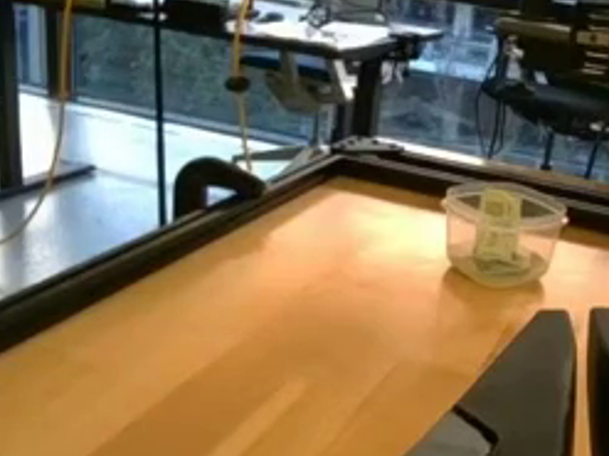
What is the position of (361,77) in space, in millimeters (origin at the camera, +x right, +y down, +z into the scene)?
(198, -511, 2720)

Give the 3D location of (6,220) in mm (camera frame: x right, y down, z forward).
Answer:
(-1068, -32, 3249)

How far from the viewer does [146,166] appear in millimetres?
3780

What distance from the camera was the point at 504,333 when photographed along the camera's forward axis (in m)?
0.534

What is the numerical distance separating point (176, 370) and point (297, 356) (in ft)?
0.227

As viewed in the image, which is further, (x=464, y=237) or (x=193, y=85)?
(x=193, y=85)

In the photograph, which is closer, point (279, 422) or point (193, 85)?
point (279, 422)

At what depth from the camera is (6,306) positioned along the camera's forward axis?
0.501 metres

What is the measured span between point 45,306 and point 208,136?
10.496ft

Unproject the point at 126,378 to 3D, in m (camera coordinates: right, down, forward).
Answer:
(-0.092, 0.081, 0.466)

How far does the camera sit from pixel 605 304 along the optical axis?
60.1 cm

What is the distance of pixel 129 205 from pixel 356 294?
9.746 feet

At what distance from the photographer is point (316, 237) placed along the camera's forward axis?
2.237ft

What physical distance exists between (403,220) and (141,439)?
0.382 metres

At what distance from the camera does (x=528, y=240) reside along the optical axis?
63.9 cm

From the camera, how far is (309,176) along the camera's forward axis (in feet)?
2.645

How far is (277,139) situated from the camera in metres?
3.506

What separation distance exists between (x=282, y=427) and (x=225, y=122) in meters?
3.303

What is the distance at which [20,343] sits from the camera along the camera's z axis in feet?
1.630

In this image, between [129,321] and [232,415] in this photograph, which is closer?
[232,415]

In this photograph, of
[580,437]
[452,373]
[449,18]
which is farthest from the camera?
[449,18]

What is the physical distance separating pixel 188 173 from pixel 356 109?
2.069 m

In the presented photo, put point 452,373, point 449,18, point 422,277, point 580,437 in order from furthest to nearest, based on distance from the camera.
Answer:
1. point 449,18
2. point 422,277
3. point 452,373
4. point 580,437
